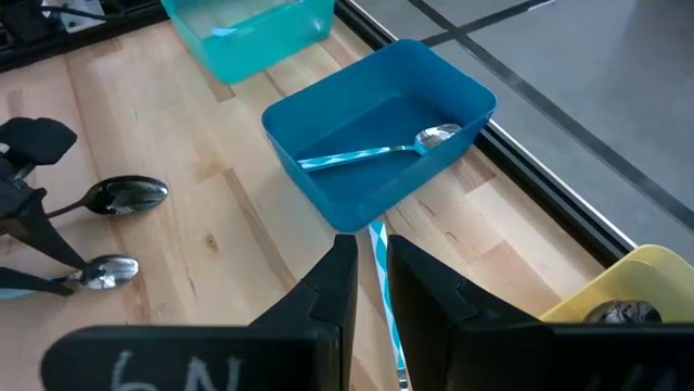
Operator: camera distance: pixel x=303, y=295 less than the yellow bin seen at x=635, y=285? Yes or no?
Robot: Yes
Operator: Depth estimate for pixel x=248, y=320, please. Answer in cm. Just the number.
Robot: 27.8
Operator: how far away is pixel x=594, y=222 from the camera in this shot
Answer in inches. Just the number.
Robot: 11.8
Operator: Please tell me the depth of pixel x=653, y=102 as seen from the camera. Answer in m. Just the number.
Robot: 1.572
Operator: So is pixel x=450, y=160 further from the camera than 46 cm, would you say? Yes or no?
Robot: No
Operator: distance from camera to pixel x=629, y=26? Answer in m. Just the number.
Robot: 1.867
